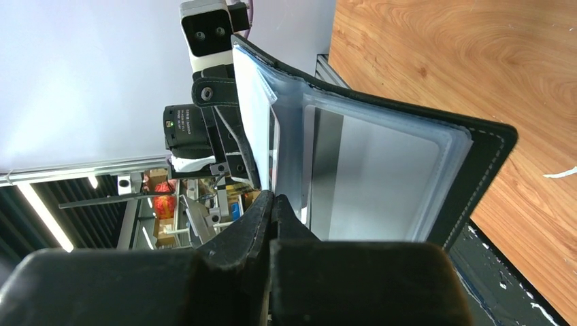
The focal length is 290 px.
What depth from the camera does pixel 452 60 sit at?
0.348 meters

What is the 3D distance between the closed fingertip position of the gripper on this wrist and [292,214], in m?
0.043

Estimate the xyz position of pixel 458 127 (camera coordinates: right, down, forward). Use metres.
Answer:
(0.064, -0.012, 0.106)

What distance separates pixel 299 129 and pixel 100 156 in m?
0.869

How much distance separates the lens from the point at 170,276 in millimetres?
33

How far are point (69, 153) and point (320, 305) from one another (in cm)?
98.1

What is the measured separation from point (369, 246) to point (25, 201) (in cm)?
362.8

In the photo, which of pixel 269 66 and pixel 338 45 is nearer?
pixel 269 66

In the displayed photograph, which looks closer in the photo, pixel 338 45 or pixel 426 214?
pixel 426 214

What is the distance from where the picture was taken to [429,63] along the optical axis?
0.385 m

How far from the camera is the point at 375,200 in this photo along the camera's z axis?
0.141 metres

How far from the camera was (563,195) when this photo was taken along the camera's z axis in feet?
0.818

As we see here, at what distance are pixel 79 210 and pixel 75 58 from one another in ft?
12.133

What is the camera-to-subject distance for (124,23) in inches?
25.01

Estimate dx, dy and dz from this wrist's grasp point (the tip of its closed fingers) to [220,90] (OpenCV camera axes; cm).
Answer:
(-4.3, -7.1, 6.9)

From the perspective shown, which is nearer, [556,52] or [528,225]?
[556,52]

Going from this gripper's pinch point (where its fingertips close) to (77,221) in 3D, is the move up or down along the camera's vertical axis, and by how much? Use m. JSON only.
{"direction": "down", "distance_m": 0.709}

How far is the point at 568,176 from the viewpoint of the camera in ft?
0.798

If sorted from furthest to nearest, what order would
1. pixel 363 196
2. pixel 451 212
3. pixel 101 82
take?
pixel 101 82, pixel 363 196, pixel 451 212

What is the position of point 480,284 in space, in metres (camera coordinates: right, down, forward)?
(0.232, 0.146, 0.344)

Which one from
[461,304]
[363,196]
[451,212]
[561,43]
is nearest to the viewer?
[461,304]

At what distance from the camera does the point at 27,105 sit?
700 mm

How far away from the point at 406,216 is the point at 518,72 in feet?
0.793

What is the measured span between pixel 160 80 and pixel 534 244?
2.515ft

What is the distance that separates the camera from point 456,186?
11.7 cm

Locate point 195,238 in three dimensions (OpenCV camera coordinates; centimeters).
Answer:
(-25.6, 21.9, 83.1)

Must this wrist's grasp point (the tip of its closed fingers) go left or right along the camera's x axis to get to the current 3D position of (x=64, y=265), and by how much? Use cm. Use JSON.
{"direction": "left", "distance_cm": 1.9}
